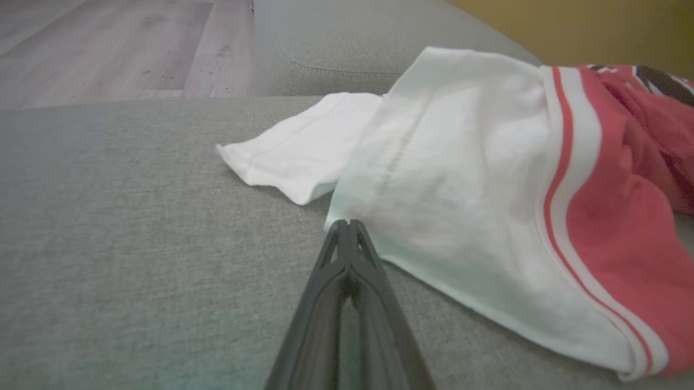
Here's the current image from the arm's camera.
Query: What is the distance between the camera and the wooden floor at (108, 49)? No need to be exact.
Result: 1031 millimetres.
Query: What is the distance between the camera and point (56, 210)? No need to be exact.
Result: 109 millimetres.
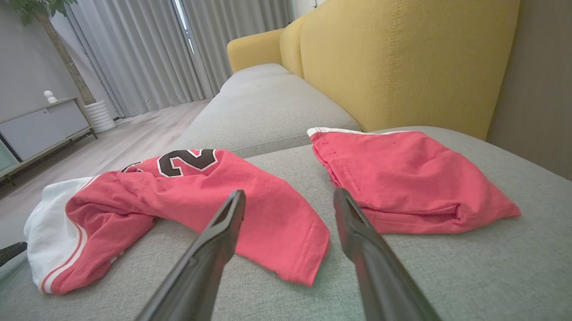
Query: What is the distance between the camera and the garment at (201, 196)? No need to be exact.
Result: 207 millimetres.
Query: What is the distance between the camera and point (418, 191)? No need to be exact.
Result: 198 millimetres.
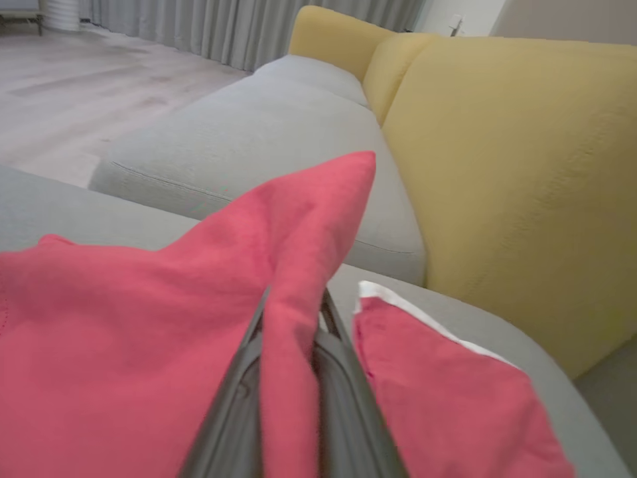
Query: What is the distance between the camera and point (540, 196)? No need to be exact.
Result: 427 millimetres.
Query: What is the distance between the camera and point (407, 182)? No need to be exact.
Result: 839 millimetres.
